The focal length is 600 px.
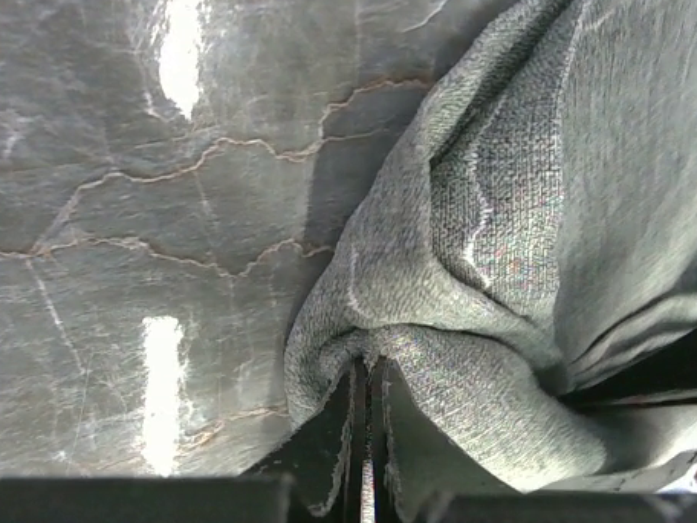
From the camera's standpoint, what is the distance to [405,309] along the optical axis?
137 millimetres

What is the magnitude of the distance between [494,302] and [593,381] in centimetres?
8.4

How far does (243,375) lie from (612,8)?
0.120m

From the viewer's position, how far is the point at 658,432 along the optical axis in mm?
200

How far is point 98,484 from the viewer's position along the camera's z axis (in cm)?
3.3

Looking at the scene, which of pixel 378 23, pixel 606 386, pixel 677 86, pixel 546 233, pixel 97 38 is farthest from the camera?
pixel 606 386

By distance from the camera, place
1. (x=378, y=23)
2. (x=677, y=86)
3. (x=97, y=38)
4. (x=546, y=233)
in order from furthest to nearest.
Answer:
1. (x=677, y=86)
2. (x=546, y=233)
3. (x=378, y=23)
4. (x=97, y=38)

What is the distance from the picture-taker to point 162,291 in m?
0.122

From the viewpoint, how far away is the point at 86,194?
10.4 centimetres

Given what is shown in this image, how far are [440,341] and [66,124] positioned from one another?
3.70 inches

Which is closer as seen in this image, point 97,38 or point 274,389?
point 97,38

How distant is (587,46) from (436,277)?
0.063 metres

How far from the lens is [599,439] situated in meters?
0.184

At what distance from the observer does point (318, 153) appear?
0.123 m

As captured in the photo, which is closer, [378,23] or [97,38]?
[97,38]

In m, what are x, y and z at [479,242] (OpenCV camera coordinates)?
(0.030, -0.004, 0.135)

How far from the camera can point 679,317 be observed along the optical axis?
0.229 metres

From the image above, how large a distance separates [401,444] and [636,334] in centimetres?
16.5

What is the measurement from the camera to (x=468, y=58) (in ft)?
0.409

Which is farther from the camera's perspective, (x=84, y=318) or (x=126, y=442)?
(x=126, y=442)

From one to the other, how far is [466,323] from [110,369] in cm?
8.3

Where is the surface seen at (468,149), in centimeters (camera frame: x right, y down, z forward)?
(2.6, -2.4, 13.2)

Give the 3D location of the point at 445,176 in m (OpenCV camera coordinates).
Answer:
(0.022, -0.019, 0.134)
